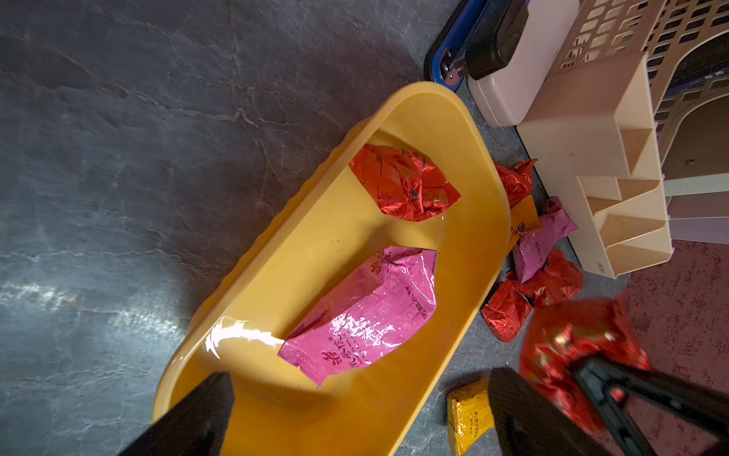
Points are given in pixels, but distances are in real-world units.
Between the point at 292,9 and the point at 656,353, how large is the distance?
2.922ft

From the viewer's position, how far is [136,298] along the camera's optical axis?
15.4 centimetres

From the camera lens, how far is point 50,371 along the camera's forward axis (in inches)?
5.48

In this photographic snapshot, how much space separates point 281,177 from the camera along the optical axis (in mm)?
187

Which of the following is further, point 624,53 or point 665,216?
point 665,216

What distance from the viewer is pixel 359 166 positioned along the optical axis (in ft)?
0.636

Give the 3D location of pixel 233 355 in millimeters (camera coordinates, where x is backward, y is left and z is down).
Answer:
(-185, 90, 82)

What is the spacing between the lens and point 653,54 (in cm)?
32.6

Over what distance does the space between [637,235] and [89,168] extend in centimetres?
57.8

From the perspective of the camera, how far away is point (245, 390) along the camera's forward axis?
19.1 centimetres

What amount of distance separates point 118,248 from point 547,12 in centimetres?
39.2

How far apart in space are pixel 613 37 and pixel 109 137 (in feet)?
1.406

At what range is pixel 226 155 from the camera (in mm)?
167

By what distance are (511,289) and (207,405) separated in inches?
13.20

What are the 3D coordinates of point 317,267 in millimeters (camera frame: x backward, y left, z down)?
(-208, 36, 28)

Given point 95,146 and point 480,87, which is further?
point 480,87

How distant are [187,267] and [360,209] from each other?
0.410 ft

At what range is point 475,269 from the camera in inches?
9.29

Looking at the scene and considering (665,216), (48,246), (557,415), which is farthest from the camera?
(665,216)

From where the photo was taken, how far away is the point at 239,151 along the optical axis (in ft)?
0.560

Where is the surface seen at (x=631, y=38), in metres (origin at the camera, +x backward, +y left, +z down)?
(-0.260, -0.254, -0.169)

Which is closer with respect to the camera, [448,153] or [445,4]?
[448,153]

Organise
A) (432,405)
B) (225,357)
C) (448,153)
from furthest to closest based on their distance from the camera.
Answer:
1. (432,405)
2. (448,153)
3. (225,357)
